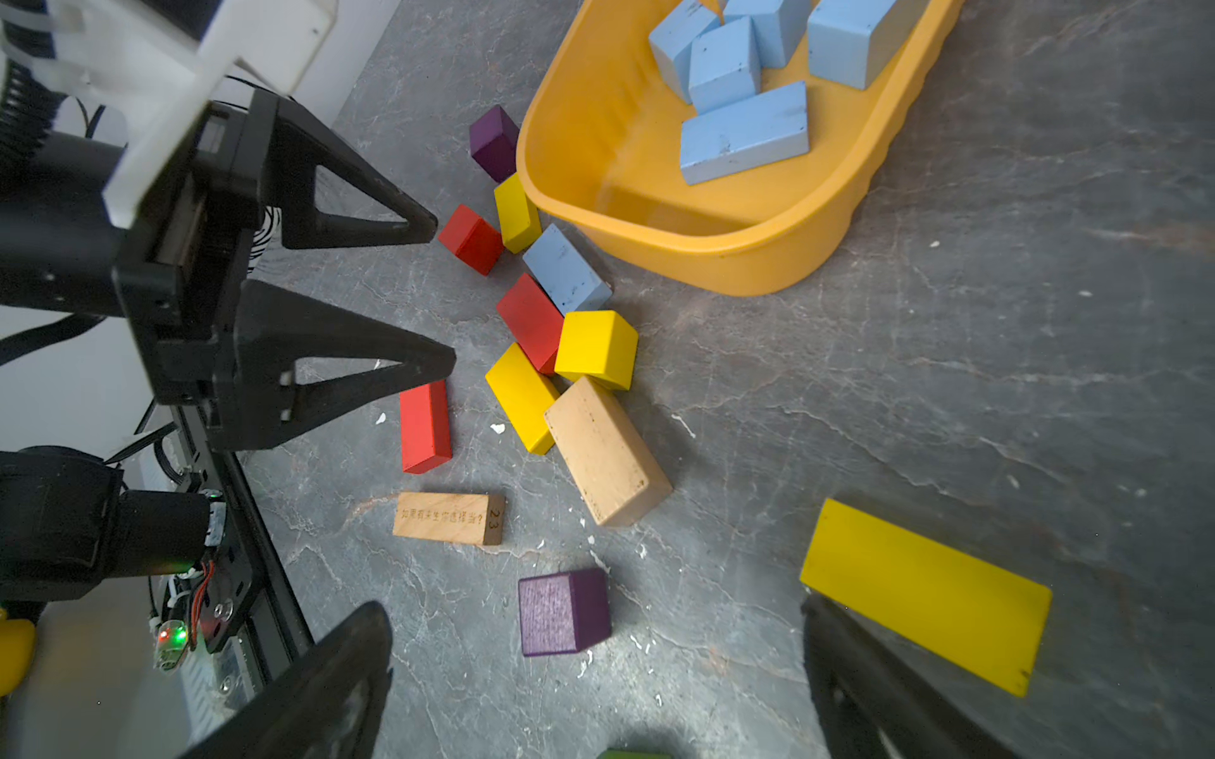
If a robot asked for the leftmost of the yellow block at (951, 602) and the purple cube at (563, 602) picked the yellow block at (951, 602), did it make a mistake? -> yes
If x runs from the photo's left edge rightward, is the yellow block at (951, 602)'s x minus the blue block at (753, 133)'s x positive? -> yes
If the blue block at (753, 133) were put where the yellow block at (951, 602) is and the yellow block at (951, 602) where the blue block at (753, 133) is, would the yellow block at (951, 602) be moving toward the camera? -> no
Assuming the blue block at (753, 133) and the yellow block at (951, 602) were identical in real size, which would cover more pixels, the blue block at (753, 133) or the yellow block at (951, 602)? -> the yellow block
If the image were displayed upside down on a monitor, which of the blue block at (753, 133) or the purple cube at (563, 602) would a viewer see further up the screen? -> the purple cube
